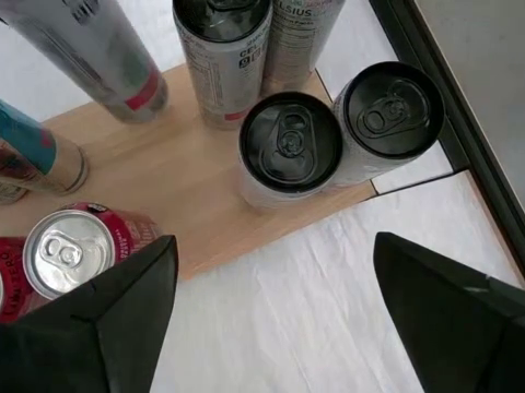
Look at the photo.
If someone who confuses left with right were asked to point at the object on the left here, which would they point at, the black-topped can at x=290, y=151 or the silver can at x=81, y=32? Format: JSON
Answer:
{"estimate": "the black-topped can"}
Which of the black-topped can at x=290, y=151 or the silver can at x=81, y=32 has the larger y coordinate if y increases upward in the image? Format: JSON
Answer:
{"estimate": "the silver can"}
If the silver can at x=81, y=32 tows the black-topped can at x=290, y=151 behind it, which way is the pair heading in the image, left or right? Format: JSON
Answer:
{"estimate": "left"}
